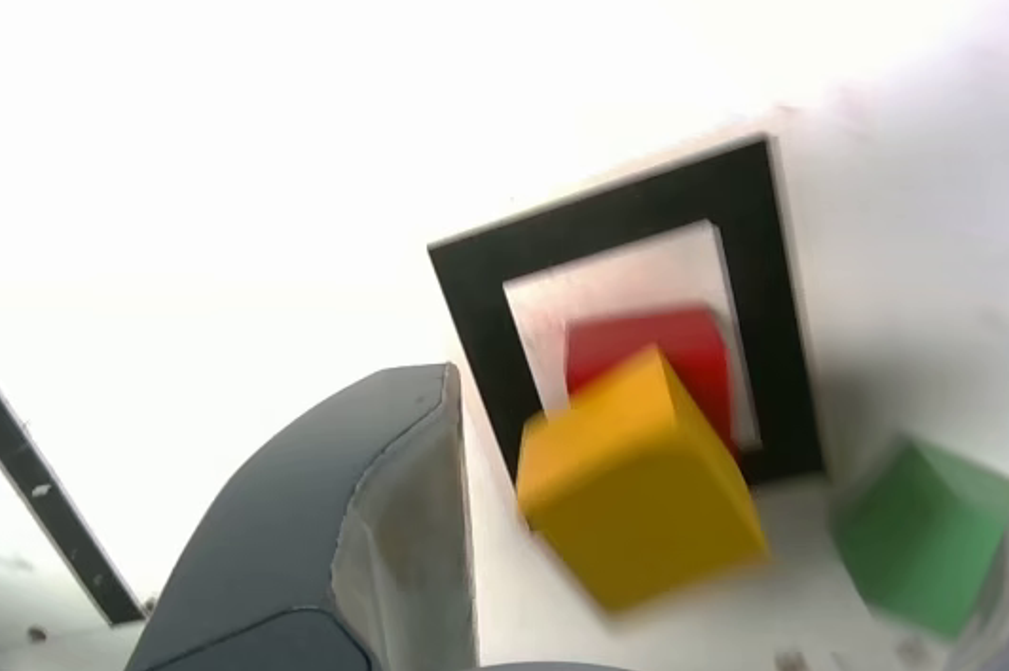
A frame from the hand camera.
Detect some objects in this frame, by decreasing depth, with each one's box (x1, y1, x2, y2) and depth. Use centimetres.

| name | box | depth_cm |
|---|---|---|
| black square frame | [429, 136, 823, 485] | 19.7 |
| red cube | [565, 305, 736, 451] | 18.9 |
| yellow cube | [516, 347, 768, 610] | 15.2 |

